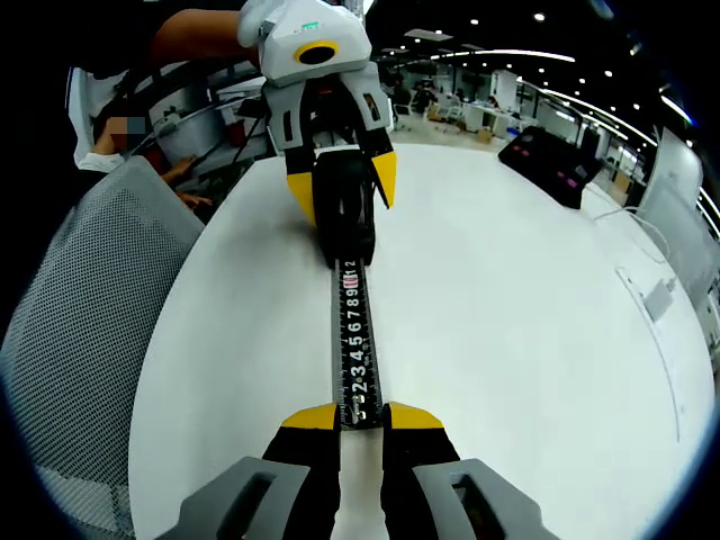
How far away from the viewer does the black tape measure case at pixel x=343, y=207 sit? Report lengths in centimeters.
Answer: 17.6cm.
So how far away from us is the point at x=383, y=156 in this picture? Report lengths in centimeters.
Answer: 17.5cm.
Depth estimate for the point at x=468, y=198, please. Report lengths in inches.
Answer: 10.8in.
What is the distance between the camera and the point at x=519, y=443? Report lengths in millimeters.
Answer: 101mm.
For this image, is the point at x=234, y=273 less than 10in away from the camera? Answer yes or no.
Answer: Yes.
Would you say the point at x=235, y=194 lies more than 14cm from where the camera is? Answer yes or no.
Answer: Yes.
